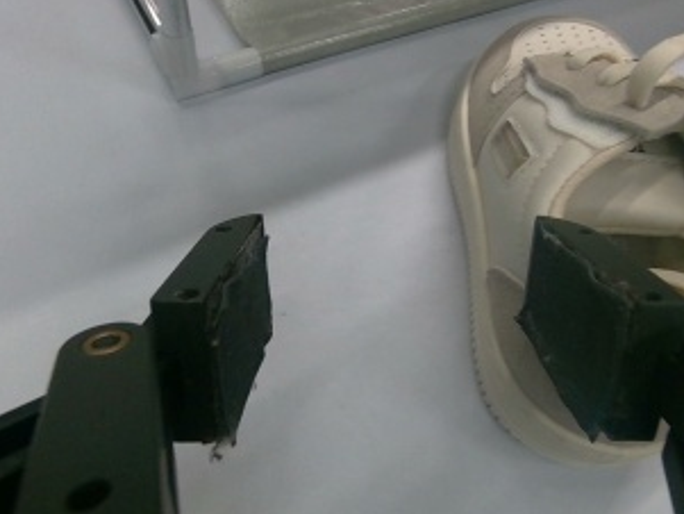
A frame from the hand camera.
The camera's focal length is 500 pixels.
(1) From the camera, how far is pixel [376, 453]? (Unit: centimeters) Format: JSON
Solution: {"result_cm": 13.7}
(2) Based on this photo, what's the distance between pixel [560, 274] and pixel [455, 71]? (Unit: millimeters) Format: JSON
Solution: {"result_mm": 154}
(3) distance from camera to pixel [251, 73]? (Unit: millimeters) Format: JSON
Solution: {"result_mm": 197}
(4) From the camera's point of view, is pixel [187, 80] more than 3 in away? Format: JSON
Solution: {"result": true}
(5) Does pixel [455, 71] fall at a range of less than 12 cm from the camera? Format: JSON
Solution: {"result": false}
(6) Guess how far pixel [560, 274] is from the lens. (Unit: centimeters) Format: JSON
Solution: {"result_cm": 8.8}
